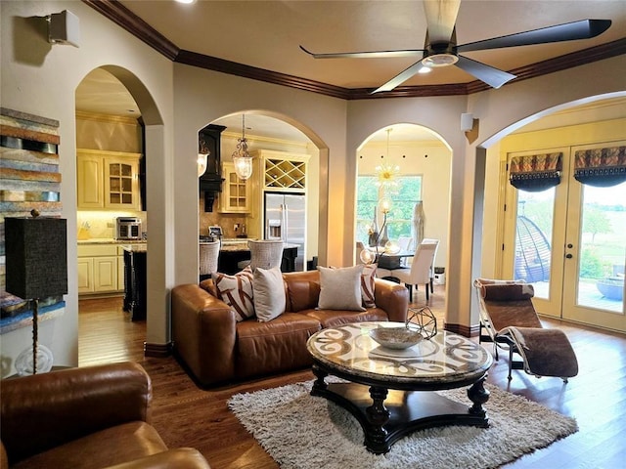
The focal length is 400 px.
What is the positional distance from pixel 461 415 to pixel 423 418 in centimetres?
28

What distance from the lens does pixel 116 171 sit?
670 centimetres

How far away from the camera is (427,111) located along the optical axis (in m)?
4.93

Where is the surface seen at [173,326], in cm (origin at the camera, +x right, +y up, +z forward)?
(-139, -92, 395)

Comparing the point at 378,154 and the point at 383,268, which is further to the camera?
the point at 378,154

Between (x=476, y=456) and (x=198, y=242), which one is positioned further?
(x=198, y=242)

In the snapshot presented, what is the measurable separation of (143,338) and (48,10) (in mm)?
3338

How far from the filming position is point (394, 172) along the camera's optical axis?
24.8ft

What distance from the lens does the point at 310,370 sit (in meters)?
3.71

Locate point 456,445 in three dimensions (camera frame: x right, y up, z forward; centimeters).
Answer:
(90, -132, 248)

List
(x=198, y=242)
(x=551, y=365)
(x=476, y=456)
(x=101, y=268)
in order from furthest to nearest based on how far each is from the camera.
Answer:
(x=101, y=268), (x=198, y=242), (x=551, y=365), (x=476, y=456)

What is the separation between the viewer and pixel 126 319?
5.29m

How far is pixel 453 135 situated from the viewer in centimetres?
488

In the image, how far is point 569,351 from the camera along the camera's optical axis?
338 cm

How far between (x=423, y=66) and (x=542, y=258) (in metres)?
4.56

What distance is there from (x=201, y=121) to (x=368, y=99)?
7.07ft

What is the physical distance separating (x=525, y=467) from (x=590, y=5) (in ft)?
10.4

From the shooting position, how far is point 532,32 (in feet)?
7.50

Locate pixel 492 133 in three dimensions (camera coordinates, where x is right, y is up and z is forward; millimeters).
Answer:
(2067, 1166, 4570)

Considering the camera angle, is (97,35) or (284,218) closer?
(97,35)

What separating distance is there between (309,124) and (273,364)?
9.33 feet

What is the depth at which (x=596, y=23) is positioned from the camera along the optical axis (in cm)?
211

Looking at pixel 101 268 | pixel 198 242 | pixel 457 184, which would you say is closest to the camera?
pixel 198 242
